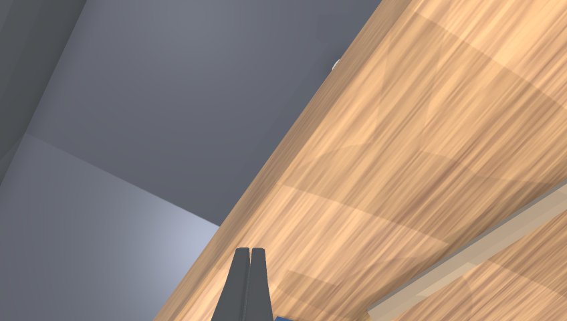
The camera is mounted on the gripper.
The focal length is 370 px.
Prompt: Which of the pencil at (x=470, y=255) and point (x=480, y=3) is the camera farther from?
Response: the pencil at (x=470, y=255)

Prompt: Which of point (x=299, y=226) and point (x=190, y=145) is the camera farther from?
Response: point (x=190, y=145)

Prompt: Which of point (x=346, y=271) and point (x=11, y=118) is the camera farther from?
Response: point (x=11, y=118)

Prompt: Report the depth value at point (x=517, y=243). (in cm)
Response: 16.5 cm

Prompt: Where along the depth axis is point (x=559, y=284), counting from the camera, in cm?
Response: 17.9 cm

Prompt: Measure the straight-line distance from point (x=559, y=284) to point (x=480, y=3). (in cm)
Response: 14.6 cm

